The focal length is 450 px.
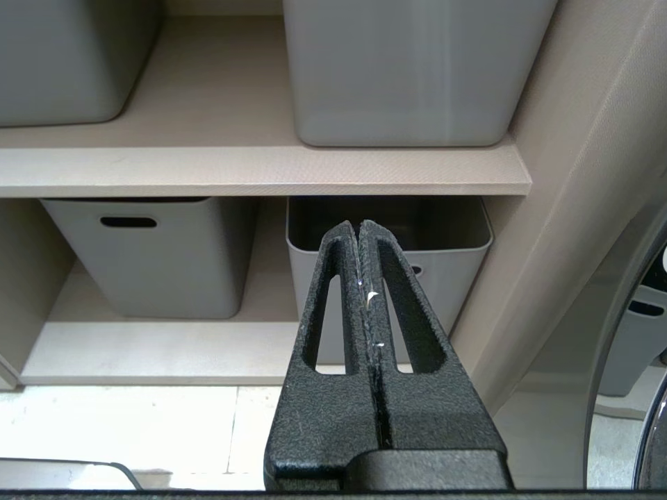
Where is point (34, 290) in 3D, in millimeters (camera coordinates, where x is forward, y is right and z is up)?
(766, -521, -70)

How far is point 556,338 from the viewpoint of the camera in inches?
16.64

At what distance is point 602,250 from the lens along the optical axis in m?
0.42

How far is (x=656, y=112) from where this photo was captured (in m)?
0.34

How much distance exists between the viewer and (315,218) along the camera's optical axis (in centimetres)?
76.7

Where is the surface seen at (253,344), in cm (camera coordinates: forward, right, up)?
(78.7, -14.1, -16.3)

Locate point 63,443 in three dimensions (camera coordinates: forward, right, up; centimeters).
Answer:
(69.7, -42.8, -30.6)

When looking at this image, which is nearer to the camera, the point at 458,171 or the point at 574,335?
the point at 574,335

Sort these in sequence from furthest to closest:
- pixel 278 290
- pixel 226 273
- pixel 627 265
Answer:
pixel 278 290 > pixel 226 273 > pixel 627 265

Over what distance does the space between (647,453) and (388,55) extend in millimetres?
357

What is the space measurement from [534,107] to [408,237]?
0.42 metres

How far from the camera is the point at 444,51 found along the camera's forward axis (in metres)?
0.41

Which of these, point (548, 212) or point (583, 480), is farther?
point (548, 212)

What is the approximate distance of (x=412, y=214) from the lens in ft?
2.78

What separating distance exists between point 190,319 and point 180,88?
0.41 metres

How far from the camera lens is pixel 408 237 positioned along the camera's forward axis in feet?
2.78

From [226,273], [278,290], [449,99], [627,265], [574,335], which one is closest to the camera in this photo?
[627,265]

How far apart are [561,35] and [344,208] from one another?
1.458 feet

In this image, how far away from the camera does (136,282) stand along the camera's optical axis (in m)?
0.72

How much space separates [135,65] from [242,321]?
1.469 ft

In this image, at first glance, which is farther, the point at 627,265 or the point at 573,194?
the point at 573,194

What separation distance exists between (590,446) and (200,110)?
0.52 m

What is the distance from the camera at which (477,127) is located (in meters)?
0.47
